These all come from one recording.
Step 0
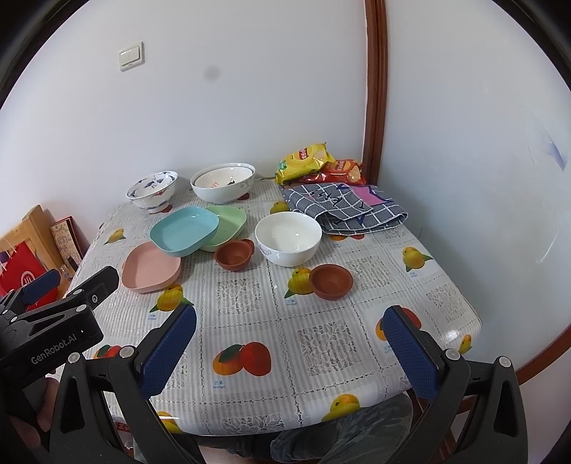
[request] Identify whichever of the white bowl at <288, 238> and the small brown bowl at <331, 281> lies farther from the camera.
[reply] The white bowl
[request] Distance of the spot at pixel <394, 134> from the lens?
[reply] 62.4 centimetres
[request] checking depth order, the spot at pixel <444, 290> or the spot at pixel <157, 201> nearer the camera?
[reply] The spot at pixel <444, 290>
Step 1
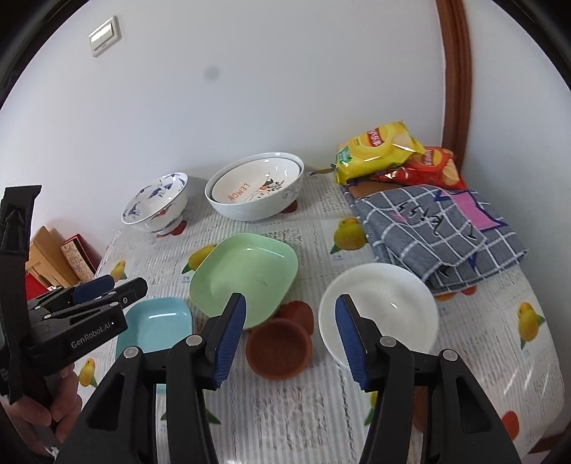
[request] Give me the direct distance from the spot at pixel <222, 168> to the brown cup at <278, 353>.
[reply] 44.2 centimetres
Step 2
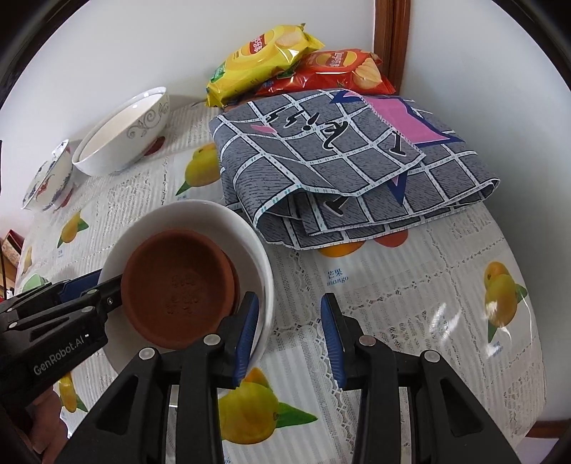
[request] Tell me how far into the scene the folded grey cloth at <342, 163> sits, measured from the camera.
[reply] 17.3 centimetres
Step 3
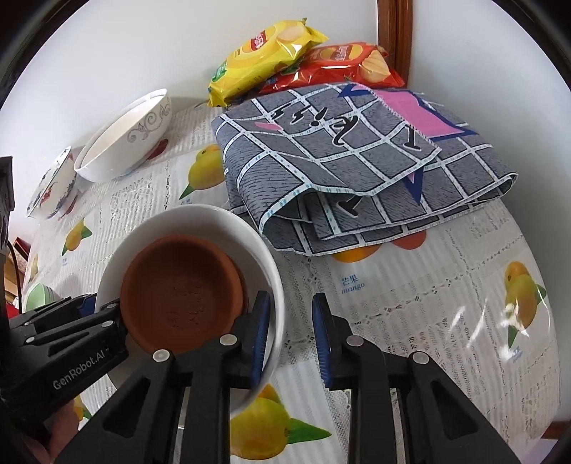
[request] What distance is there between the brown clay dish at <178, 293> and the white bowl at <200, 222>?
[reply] 4.6 centimetres
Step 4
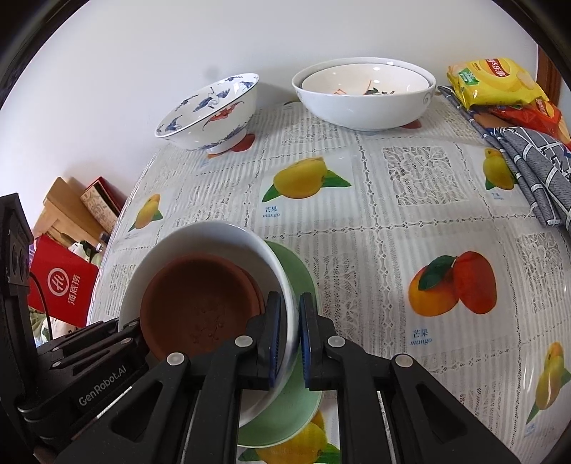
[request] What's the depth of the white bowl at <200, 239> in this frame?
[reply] 13.4 centimetres
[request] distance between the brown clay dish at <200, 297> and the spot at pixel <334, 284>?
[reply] 9.7 centimetres
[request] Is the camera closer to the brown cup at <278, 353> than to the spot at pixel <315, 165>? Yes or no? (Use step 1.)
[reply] Yes
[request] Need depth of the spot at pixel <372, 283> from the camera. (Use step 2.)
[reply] 15.6 centimetres
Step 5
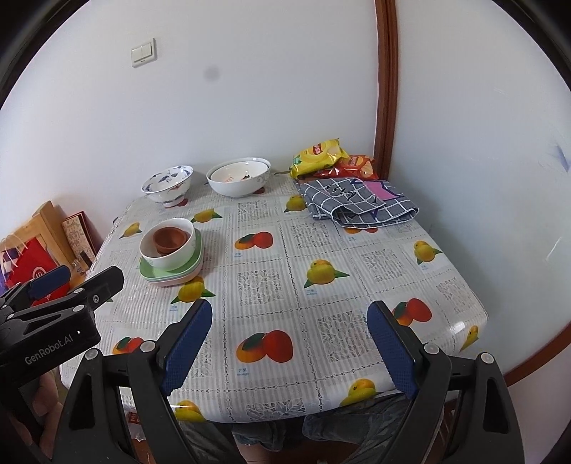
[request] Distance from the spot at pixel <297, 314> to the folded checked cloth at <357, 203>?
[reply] 32.5 centimetres
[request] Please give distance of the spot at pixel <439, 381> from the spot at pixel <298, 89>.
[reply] 77.6 centimetres
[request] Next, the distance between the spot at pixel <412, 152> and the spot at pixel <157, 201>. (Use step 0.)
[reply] 78.1 centimetres
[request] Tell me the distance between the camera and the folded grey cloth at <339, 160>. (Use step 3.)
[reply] 15.7 centimetres
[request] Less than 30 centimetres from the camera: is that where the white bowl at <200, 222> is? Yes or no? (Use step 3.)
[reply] Yes
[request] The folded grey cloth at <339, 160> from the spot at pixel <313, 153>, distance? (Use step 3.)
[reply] 2.1 centimetres
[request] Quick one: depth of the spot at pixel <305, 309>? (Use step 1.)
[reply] 27.0 centimetres
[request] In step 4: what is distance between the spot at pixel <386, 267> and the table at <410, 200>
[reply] 7.3 centimetres
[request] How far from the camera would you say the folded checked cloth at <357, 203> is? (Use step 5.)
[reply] 52.8 centimetres
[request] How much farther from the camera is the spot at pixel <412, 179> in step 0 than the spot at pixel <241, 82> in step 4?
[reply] 30.1 centimetres
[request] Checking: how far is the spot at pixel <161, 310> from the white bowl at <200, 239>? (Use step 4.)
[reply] 5.2 centimetres
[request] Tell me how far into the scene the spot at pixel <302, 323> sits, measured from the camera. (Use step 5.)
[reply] 32.7 centimetres
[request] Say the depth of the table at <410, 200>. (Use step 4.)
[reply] 18.0 centimetres
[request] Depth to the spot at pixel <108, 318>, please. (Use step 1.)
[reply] 9.7 centimetres
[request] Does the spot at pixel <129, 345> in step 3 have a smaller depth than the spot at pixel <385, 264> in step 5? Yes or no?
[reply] Yes
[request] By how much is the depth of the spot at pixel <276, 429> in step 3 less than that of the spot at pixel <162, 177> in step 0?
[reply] 52.8 centimetres
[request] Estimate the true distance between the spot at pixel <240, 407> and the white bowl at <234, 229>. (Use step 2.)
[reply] 12.3 centimetres
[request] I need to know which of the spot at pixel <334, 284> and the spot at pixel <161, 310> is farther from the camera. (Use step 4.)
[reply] The spot at pixel <334, 284>
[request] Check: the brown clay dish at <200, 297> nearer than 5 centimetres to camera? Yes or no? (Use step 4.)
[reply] No
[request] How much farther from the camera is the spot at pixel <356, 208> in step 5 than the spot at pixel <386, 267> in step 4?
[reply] 34.9 centimetres
